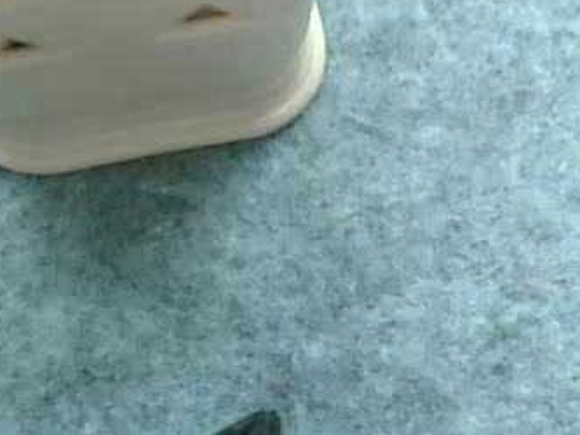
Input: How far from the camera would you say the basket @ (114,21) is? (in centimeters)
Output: 10.7 cm
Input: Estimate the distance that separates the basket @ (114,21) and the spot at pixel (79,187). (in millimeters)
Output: 53 mm
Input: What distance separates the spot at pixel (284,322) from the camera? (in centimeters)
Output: 15.0 cm
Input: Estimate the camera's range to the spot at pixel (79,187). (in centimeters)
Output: 15.3 cm
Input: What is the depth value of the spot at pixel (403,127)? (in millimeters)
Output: 158 mm
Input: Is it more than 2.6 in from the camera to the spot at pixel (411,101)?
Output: yes
